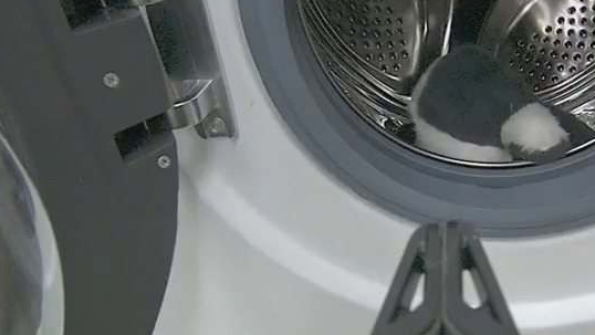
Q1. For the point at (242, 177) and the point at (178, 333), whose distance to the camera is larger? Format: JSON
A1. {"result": "point at (178, 333)"}

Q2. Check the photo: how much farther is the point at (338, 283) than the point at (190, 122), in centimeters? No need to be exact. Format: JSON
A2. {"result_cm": 7}

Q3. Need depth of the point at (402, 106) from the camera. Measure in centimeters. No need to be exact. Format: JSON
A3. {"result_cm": 55}

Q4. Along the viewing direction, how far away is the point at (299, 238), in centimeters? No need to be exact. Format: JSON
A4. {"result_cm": 44}

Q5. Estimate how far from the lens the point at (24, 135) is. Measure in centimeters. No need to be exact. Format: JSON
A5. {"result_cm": 29}

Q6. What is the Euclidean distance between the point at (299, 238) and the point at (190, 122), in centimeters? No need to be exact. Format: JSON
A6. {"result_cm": 13}

